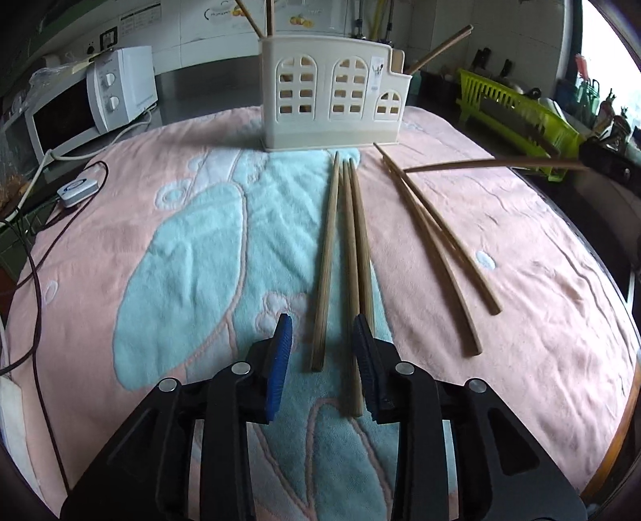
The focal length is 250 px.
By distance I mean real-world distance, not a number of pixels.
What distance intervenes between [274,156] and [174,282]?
186 mm

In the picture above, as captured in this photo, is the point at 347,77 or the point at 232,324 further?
the point at 347,77

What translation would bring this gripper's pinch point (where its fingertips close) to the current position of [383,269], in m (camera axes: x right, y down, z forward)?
(0.042, -0.028, 0.037)

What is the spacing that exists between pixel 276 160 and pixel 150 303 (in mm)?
198

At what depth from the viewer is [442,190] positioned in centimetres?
24.5

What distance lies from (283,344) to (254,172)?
0.646 feet

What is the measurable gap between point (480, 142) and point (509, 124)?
0.480 feet

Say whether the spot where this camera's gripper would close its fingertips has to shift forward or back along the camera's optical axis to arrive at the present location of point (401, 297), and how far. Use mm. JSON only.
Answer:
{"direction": "forward", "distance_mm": 23}

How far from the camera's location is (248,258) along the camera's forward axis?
165 mm

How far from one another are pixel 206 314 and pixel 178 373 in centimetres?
4.1

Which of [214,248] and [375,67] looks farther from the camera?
[375,67]

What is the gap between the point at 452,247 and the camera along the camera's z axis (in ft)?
0.611

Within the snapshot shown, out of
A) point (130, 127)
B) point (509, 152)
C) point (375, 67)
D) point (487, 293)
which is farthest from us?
point (509, 152)

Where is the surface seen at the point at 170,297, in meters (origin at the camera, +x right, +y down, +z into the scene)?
(-0.100, 0.025, 0.138)

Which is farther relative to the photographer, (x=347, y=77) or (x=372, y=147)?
(x=372, y=147)

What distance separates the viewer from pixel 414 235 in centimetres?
19.2

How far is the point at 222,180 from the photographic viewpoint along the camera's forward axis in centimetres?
22.8

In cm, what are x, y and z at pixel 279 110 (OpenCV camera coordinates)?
(-4.9, -16.7, 23.8)

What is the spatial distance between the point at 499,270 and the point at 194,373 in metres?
0.237

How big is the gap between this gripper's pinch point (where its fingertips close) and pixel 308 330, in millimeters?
11

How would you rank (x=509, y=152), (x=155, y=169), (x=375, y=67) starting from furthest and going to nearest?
(x=509, y=152)
(x=155, y=169)
(x=375, y=67)

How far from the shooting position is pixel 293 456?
0.090 metres

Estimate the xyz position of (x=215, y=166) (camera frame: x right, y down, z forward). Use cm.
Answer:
(-12.3, -10.6, 24.9)

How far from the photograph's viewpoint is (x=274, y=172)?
0.788 ft

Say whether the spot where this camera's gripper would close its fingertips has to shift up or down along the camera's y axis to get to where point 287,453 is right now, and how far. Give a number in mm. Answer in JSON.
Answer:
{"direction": "down", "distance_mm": 58}

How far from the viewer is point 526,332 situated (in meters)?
0.135

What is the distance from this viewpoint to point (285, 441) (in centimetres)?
9.5
